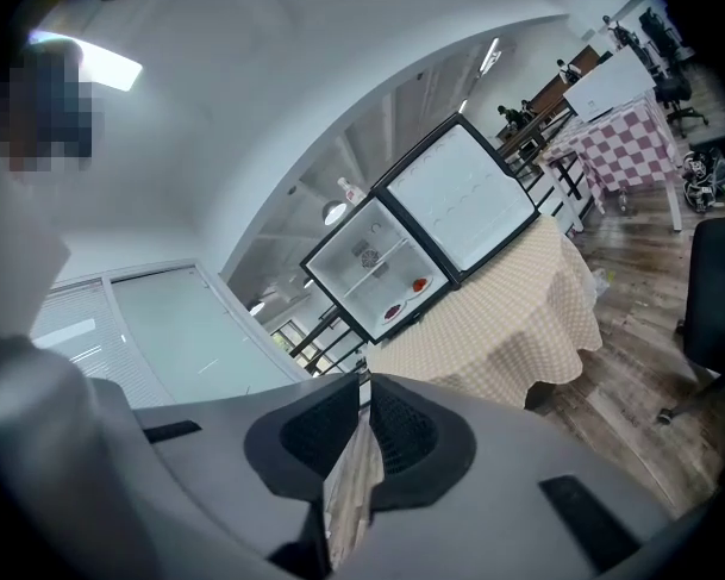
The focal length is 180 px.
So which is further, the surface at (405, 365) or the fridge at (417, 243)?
fridge at (417, 243)

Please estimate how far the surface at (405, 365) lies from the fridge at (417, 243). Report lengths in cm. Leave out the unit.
42.8

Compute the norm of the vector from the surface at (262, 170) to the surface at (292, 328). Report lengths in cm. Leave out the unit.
377.2

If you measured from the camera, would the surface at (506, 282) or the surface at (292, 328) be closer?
surface at (506, 282)

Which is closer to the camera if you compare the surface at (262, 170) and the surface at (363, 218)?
surface at (363, 218)

